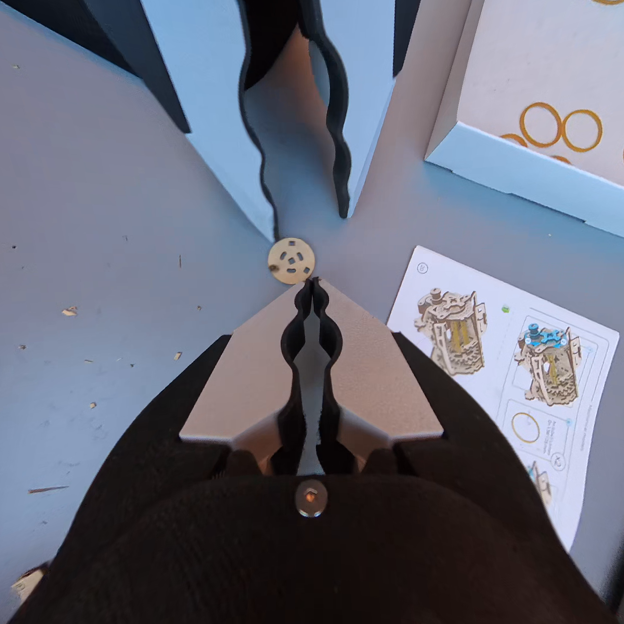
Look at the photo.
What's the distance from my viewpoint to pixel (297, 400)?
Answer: 7.5 cm
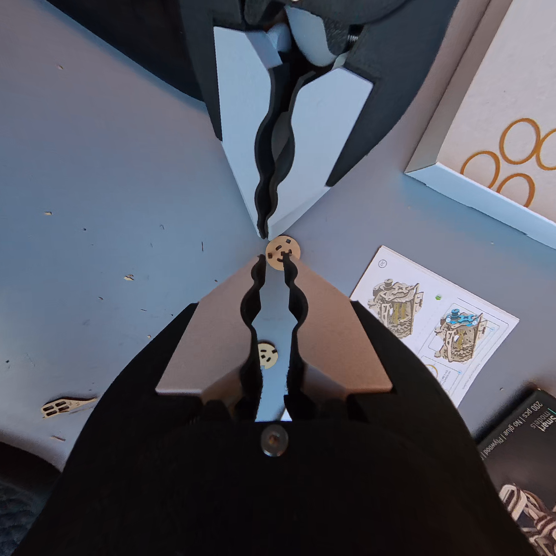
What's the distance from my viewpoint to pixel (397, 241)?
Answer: 17.7 cm
